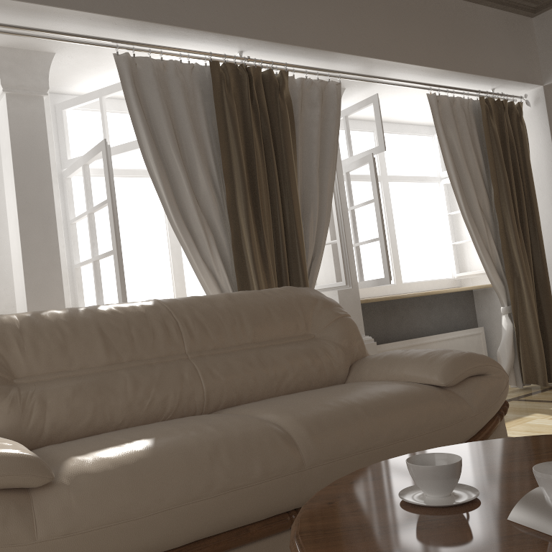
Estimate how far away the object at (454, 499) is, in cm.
123.9
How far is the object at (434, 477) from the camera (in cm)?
124.6
